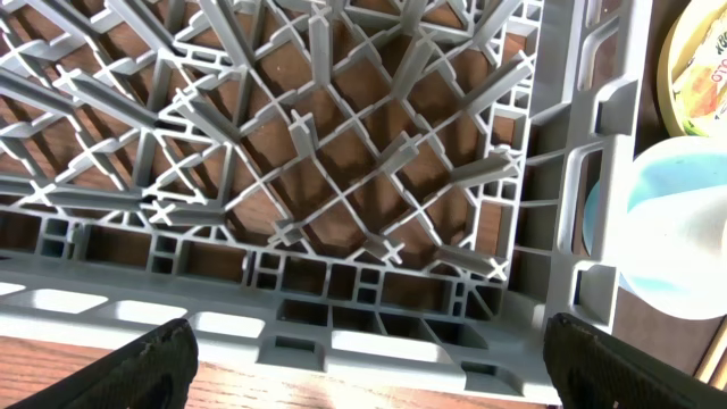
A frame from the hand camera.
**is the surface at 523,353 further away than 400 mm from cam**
nope

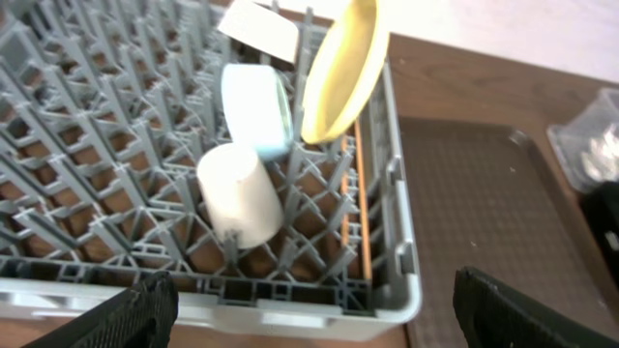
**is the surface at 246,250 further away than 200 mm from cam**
yep

